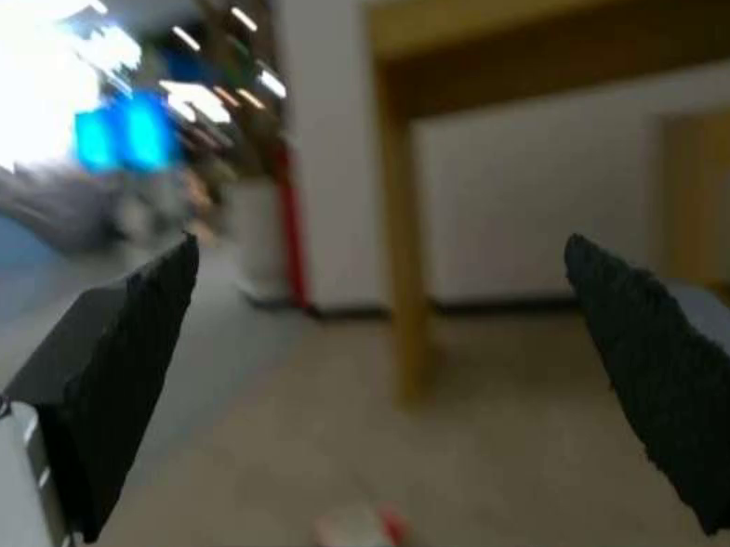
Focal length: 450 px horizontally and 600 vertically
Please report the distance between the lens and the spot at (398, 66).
1.10 metres.
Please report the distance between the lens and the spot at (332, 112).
1.70 metres.
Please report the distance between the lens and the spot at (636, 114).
1.39 metres.
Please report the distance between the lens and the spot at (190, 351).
1.78 metres.
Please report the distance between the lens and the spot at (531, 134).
1.50 metres.
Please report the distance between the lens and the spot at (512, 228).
1.56 metres.
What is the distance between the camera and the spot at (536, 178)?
1.52 metres.
